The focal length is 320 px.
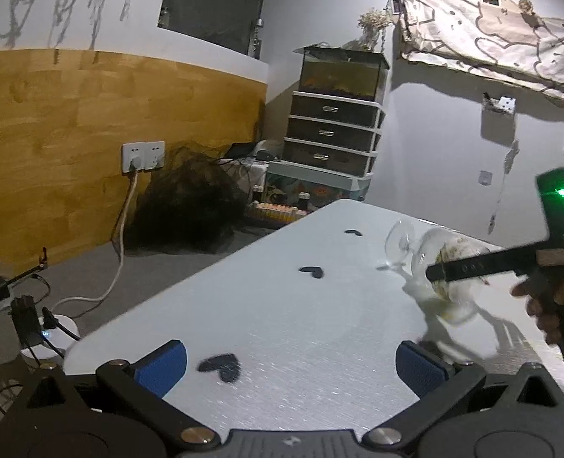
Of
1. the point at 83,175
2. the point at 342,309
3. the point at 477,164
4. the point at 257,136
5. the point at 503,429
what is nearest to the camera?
the point at 503,429

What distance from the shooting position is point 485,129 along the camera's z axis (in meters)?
1.040

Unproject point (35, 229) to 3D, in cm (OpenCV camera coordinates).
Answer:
(-61.4, -2.1, 61.7)

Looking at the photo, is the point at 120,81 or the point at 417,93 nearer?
the point at 120,81

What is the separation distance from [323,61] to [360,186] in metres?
0.517

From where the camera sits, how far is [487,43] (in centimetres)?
91.0

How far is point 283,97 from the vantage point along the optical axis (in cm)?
139.1

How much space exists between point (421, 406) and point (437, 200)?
1303mm

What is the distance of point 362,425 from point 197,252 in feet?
2.450

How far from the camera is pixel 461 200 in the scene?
3.790 feet

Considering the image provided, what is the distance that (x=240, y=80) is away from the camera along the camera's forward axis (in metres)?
1.232

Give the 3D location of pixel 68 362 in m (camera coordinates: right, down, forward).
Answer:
(-0.150, 0.086, 0.169)

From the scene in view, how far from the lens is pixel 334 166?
1142mm

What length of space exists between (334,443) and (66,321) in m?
0.520

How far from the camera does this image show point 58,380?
0.066 metres

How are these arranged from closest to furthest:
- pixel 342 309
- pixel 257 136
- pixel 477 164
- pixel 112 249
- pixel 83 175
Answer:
pixel 342 309 < pixel 83 175 < pixel 112 249 < pixel 477 164 < pixel 257 136

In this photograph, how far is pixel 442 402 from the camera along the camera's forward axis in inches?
2.44

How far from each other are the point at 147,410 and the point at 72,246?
0.859 m

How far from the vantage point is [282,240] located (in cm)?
44.3

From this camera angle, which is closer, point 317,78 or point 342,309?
point 342,309

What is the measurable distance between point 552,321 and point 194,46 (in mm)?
1180

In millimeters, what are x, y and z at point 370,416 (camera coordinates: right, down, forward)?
(56, 118, 170)

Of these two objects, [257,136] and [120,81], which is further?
[257,136]
